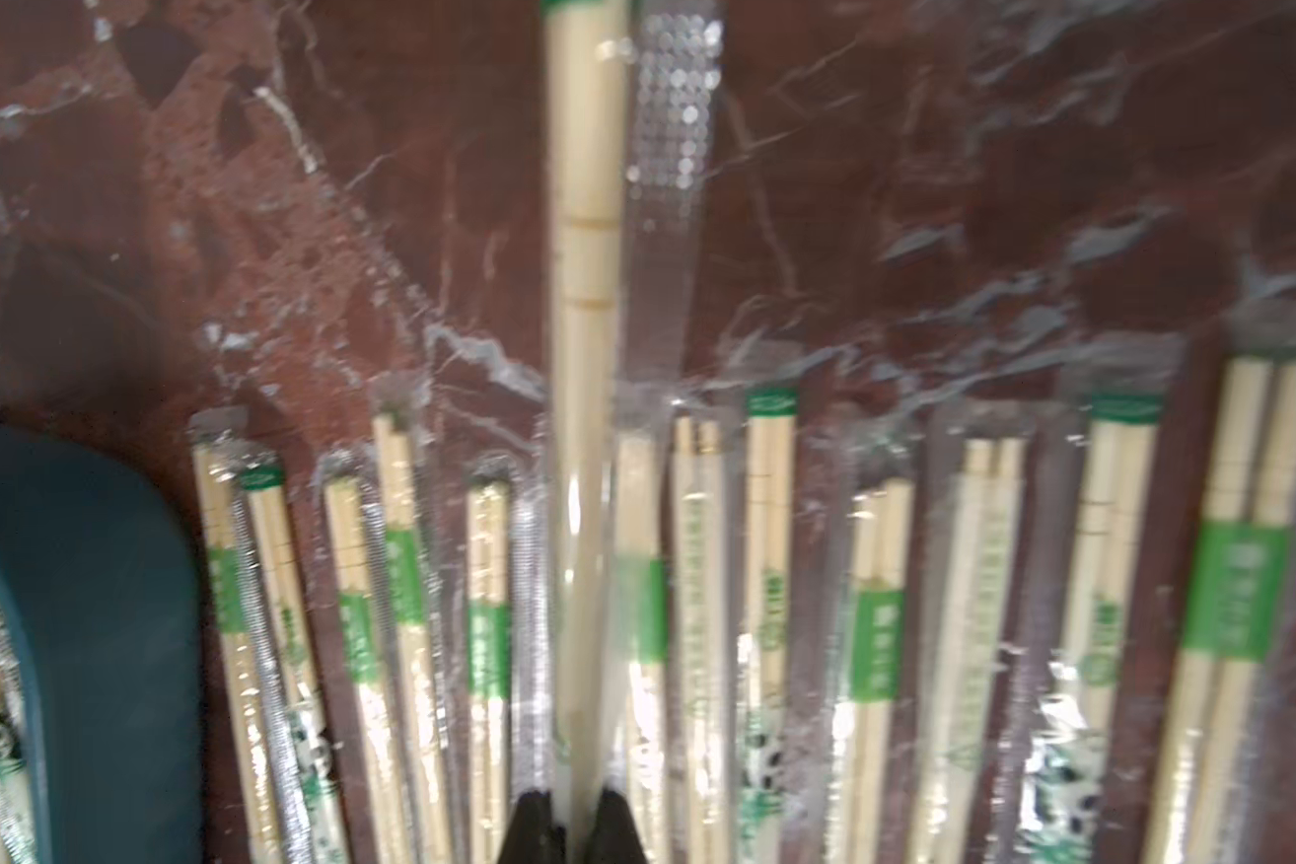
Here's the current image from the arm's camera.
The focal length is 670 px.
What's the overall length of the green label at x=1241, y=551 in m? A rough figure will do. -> 0.03 metres
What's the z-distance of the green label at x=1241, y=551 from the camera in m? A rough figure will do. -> 0.13 metres
